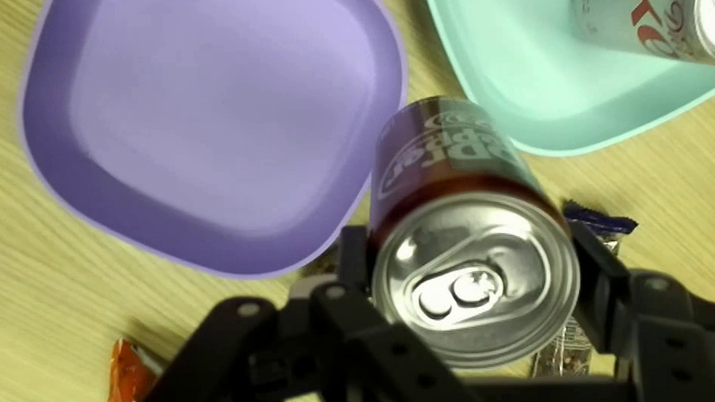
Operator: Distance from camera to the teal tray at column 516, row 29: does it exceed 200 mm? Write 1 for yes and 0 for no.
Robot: 1
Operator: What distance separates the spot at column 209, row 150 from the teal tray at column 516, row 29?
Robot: They're about 189 mm apart.
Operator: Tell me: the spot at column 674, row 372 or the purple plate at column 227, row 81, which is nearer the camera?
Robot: The spot at column 674, row 372 is closer to the camera.
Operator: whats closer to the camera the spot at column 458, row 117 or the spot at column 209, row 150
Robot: That would be the spot at column 458, row 117.
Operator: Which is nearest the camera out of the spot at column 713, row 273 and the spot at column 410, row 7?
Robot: Closer: the spot at column 410, row 7
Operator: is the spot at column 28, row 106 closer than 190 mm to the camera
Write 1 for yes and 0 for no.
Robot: 0
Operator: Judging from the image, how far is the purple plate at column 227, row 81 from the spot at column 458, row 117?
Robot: Estimated: 168 mm.
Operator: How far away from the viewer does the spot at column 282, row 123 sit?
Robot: About 322 mm.
